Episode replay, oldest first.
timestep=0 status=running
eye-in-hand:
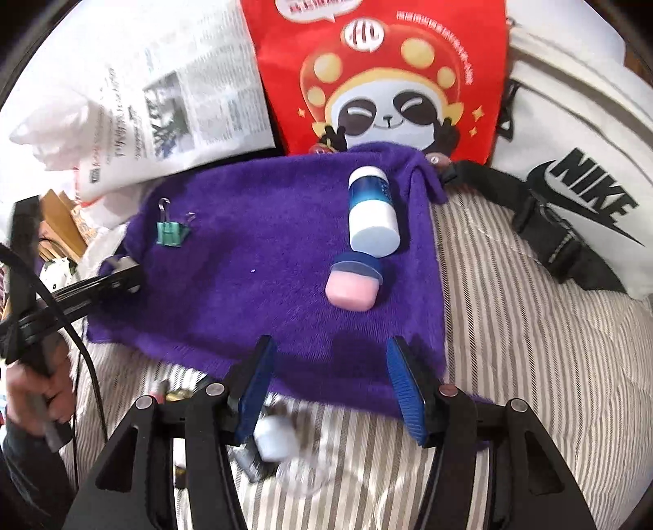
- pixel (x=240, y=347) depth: 6.5 inches
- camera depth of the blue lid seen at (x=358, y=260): 6.5 inches
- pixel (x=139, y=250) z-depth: 9.2 inches
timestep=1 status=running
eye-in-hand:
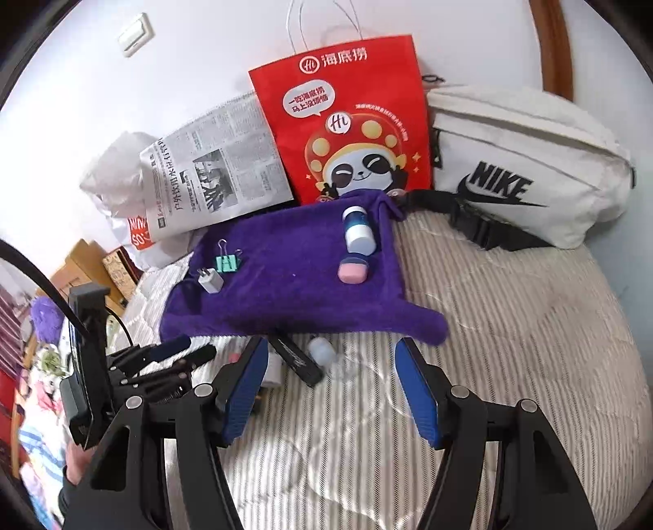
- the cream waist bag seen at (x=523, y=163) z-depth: 8.8 inches
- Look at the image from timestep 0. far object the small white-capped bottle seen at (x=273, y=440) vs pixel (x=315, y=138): pixel (x=315, y=138)
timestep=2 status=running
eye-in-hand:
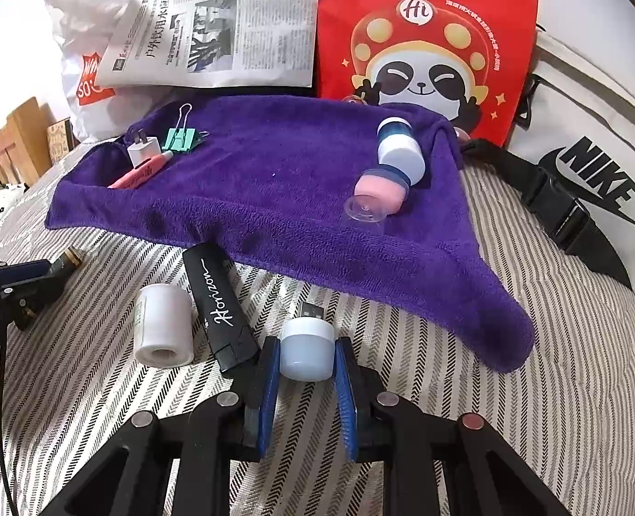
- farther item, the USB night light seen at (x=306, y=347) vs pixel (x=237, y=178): pixel (x=237, y=178)
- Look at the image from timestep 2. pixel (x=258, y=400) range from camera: 2.9 inches
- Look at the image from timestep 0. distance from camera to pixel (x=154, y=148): 8.7 inches
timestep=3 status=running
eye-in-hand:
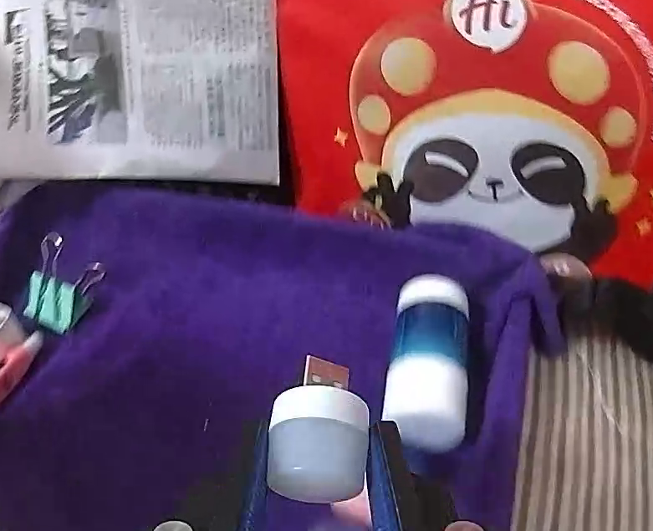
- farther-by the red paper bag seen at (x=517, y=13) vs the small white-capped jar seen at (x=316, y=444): 3.5 inches
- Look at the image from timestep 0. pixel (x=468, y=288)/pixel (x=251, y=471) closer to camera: pixel (x=251, y=471)
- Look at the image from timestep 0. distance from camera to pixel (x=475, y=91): 6.0 inches
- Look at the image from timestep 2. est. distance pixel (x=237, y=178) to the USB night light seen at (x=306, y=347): 6.2 inches
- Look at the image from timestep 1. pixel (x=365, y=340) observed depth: 10.1 inches
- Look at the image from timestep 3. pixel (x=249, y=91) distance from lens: 10.2 inches
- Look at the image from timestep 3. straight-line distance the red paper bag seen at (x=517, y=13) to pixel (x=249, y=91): 5.5 inches
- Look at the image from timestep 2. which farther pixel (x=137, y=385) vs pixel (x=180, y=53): pixel (x=180, y=53)
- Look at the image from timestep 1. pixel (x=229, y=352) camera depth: 11.5 inches
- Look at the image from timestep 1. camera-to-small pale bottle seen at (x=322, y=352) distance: 9.4 inches
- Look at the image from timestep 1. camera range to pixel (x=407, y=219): 14.6 inches
